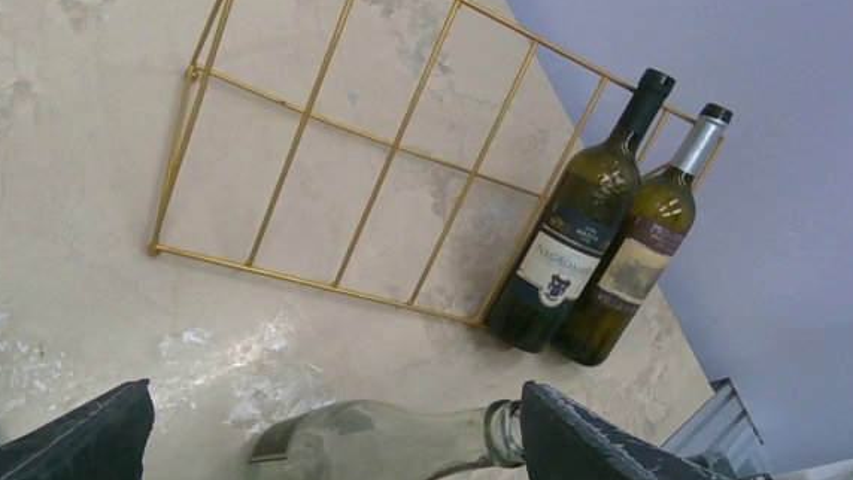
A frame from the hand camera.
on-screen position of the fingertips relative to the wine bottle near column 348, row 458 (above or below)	above
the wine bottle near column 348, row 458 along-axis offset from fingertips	10cm
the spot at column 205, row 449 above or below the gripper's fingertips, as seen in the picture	below
